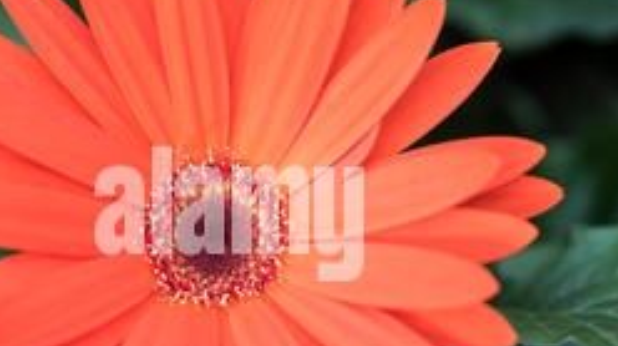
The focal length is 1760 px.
est. distance the orange gerbera flower at x=213, y=304 to the flower center disc at x=215, y=232: 2.1 cm.
breadth of the flower center disc: 2.1 cm.
